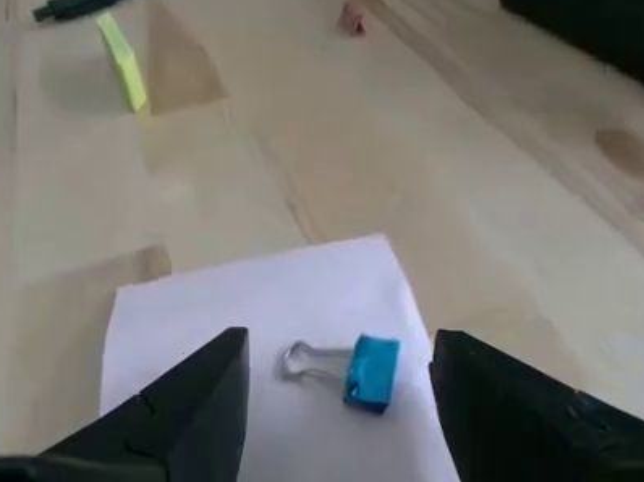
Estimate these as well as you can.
The small blue binder clip @ (368, 369) lies roughly 1.2 centimeters from the fingertips.
